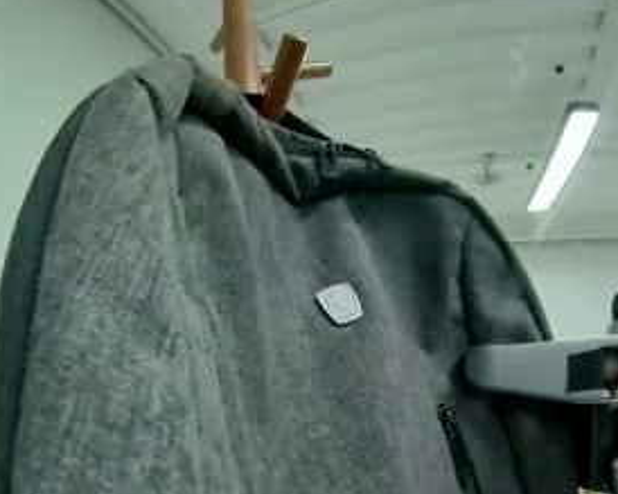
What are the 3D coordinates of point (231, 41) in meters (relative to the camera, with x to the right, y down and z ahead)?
(-0.059, -0.197, 0.317)

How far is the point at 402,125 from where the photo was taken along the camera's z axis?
2552 millimetres

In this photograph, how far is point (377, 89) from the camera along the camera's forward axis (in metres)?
2.25

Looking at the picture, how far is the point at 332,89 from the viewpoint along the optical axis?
2217 mm

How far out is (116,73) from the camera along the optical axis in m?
1.09

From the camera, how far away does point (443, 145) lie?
2754mm

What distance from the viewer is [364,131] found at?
259.2cm

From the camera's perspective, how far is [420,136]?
266.2 cm

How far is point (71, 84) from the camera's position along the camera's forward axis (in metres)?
0.87

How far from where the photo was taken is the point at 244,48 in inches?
12.39

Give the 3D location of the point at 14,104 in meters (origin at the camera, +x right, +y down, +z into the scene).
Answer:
(-0.691, -0.429, 0.668)
